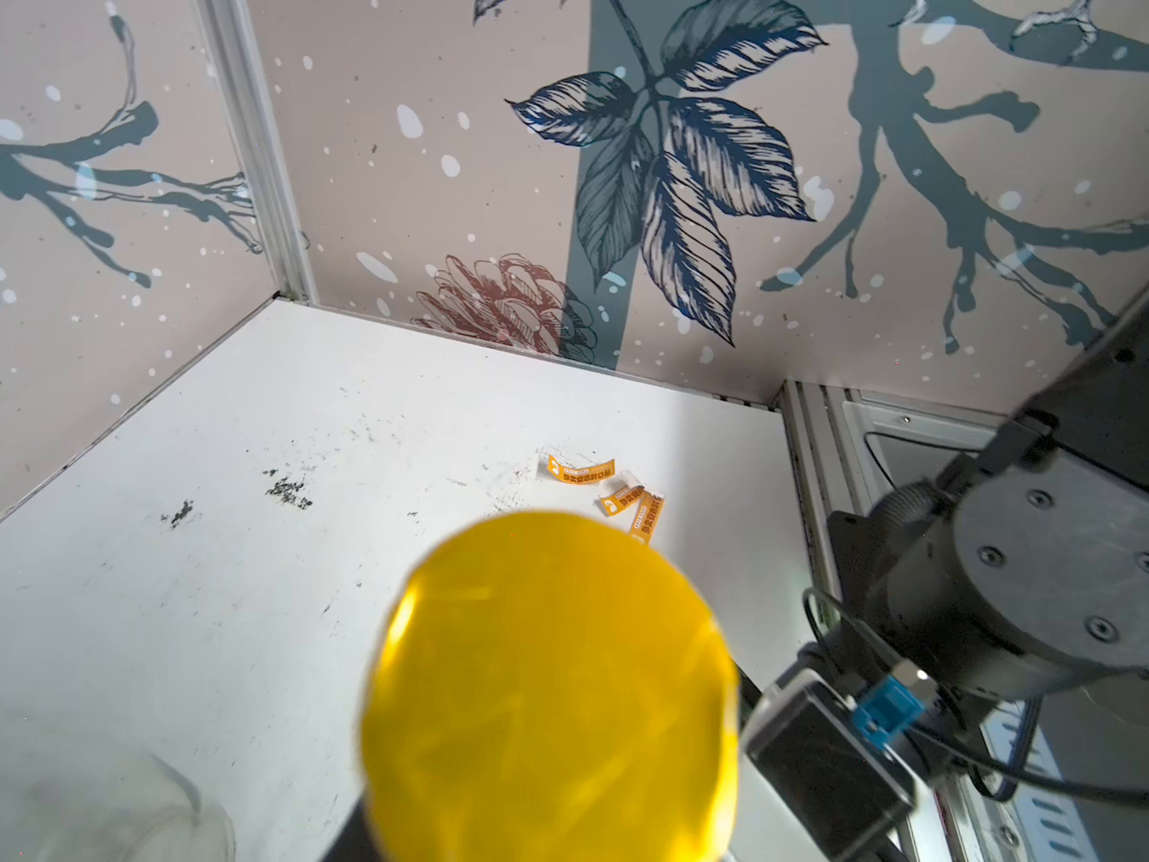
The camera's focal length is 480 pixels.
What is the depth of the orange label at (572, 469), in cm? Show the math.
Real span ≈ 6.7 cm
Edges: (548, 468), (614, 473)
Span in pixels = √((614 − 548)² + (473 − 468)²) = 66 px
Depth = focal length × real span ÷ span in pixels = 480 × 6.7 ÷ 66 = 48.7 cm
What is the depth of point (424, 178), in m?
0.594
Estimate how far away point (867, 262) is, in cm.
51.7
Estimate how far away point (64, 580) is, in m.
0.398
